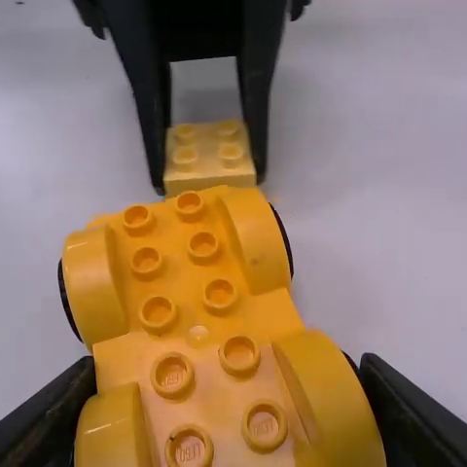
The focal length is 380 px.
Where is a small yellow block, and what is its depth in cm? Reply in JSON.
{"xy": [209, 155], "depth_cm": 13.9}
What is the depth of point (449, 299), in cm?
11.8
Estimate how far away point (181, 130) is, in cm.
14.5
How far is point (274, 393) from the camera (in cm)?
8.4
